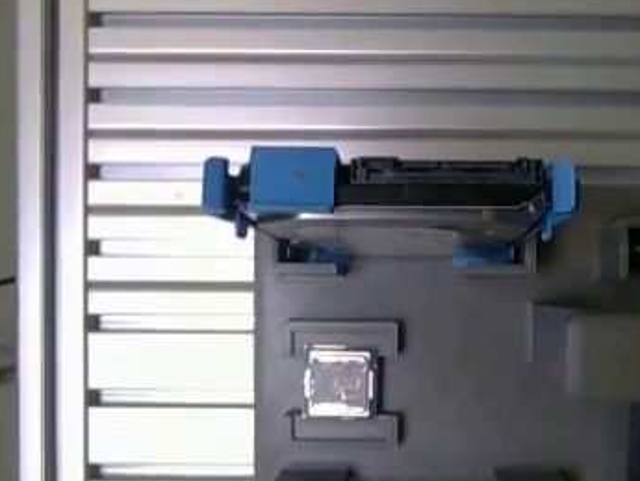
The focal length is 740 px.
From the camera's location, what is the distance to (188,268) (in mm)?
397

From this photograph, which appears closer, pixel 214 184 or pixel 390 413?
pixel 214 184

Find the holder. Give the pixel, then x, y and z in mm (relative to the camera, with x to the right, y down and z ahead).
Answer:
(442, 383), at (63, 73, 369)

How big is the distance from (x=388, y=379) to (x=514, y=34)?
7.55 inches

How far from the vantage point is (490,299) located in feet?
1.208

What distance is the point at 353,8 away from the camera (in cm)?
39.5

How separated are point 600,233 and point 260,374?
0.617ft

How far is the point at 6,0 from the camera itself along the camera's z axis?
1289mm

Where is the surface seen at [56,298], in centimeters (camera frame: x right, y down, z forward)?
(-13.7, 3.1, 40.7)

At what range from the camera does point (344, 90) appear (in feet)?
1.288

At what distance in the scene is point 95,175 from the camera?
1.339ft

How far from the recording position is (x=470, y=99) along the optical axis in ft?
1.258

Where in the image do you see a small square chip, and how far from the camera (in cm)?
(338,383), 36.4 cm

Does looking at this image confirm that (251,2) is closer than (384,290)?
No

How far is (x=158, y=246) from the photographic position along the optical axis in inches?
15.76

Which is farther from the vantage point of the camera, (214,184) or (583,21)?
(583,21)

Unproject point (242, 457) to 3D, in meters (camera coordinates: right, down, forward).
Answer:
(-0.040, 0.114, 0.387)

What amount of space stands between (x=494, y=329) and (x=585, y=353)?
137 mm

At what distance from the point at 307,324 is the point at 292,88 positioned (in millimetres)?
124
